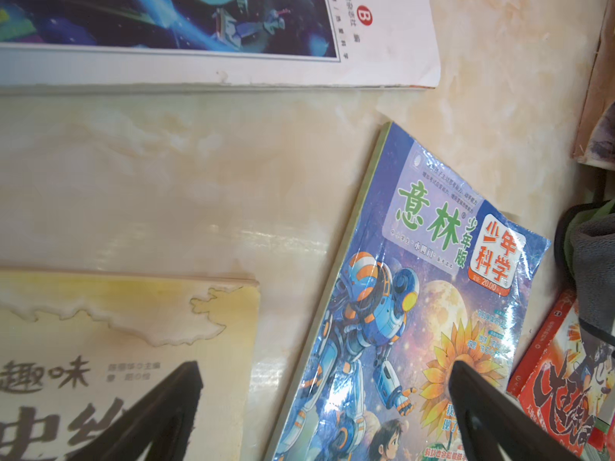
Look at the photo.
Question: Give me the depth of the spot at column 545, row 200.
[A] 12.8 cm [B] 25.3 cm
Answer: [B] 25.3 cm

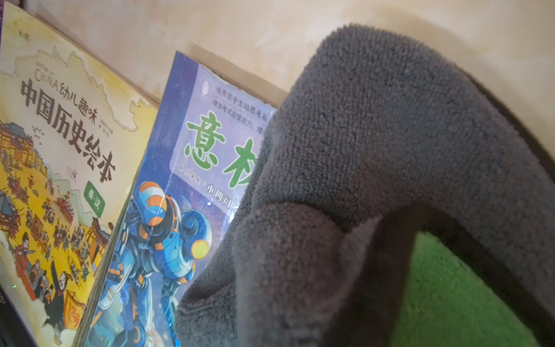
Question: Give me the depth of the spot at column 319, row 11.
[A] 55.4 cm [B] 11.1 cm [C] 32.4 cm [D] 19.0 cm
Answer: [B] 11.1 cm

